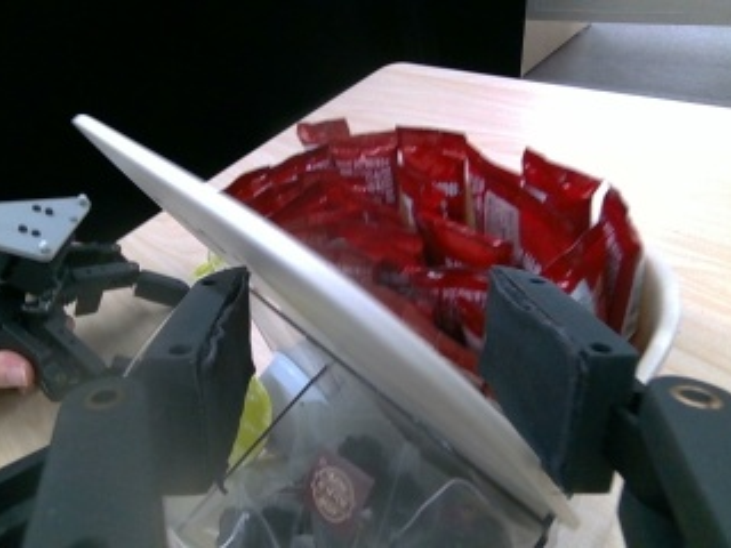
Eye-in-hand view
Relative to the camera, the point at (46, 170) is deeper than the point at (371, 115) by 16.3 centimeters.
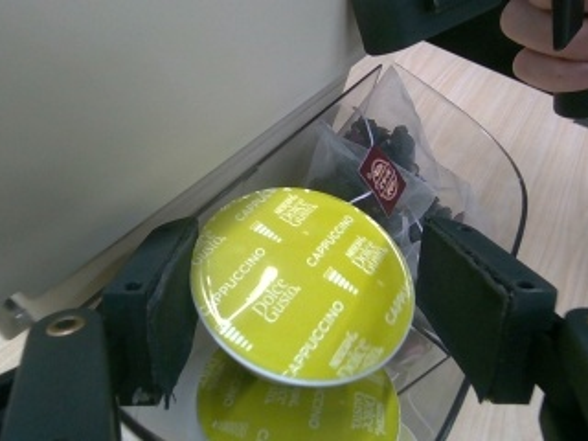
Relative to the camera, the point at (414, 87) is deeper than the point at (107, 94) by 10.0 centimeters.
